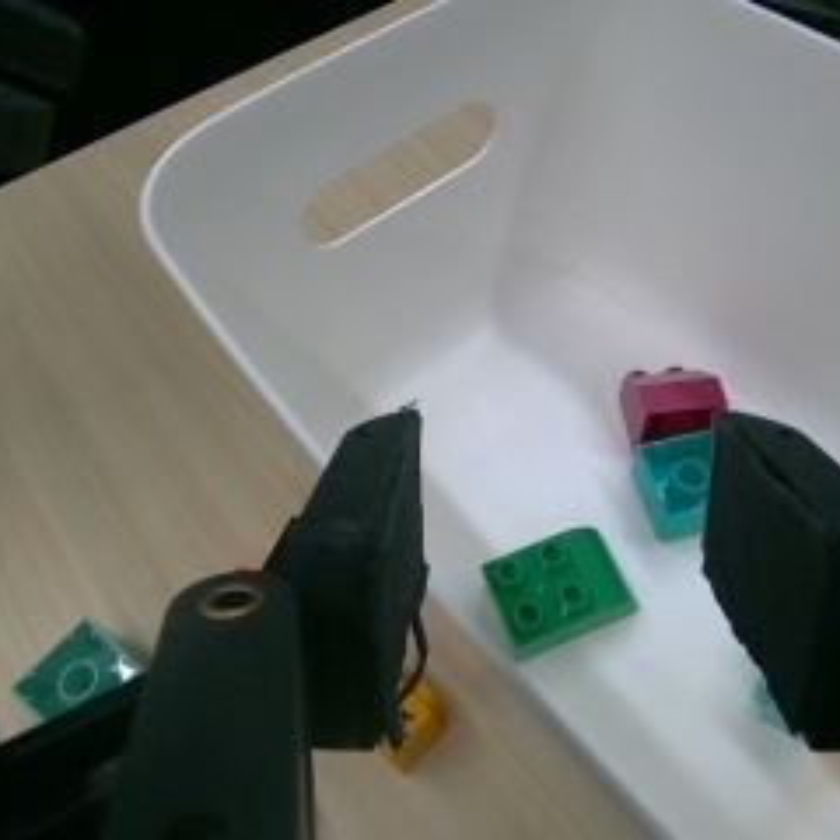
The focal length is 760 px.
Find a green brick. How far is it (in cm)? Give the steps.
Pixel: (561, 589)
Edge pixels: (502, 612), (614, 563)
Span in pixels = √((614 − 502)² + (612 − 563)²) = 122 px
Actual span ≈ 4.3 cm
Distance = focal length × actual span ÷ span in pixels = 760 × 4.3 ÷ 122 = 26.8 cm
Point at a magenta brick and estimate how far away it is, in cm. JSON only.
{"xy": [673, 407], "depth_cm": 28.2}
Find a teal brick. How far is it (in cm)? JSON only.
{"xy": [673, 481], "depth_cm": 27.4}
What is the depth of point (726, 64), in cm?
24.0
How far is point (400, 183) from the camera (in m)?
0.409
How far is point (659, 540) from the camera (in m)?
0.285
